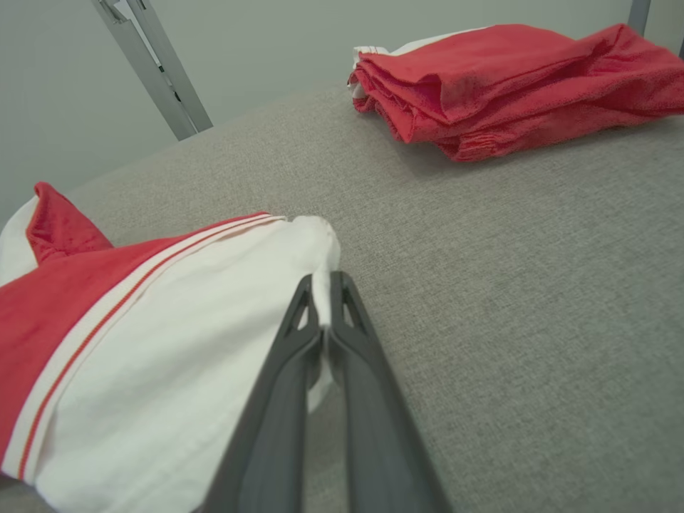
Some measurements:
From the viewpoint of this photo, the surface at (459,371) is 13.8 centimetres away.
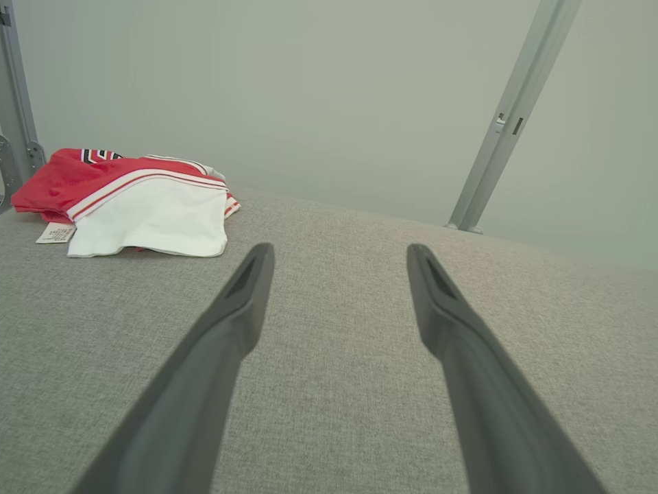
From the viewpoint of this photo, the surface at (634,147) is 68.9 centimetres away.
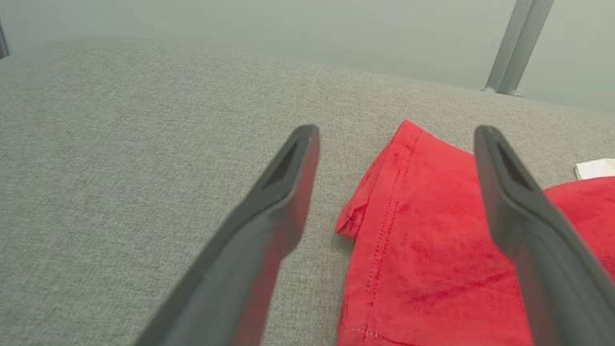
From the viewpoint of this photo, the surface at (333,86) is 40.6 centimetres away.
